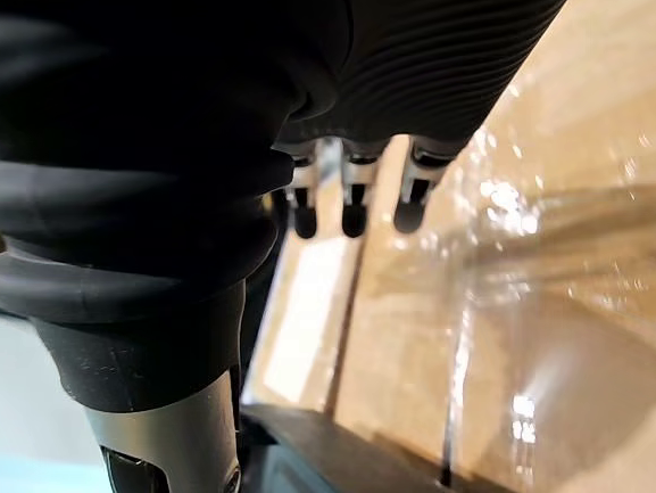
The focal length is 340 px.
- How far away from the viewer does pixel (587, 371) sit?
- 16.4 cm from the camera.
- From the camera, how far is pixel (239, 262)?
- Estimated at 6.3 cm.
- What's the camera depth reading for pixel (588, 98)?
- The depth is 19.8 cm.
- need distance pixel (587, 371) to pixel (588, 98)
- approx 14.3 cm
- Say the depth of pixel (637, 424).
- Estimated at 14.5 cm.
- Camera-to-pixel (615, 218) range?
- Pixel (615, 218) sits about 17.3 cm away.
- Is pixel (632, 459) less than 6 cm out from the lens? Reply YES or NO.
- NO.
- From where this photo was taken, how far away is pixel (387, 55)?
- The depth is 6.7 cm.
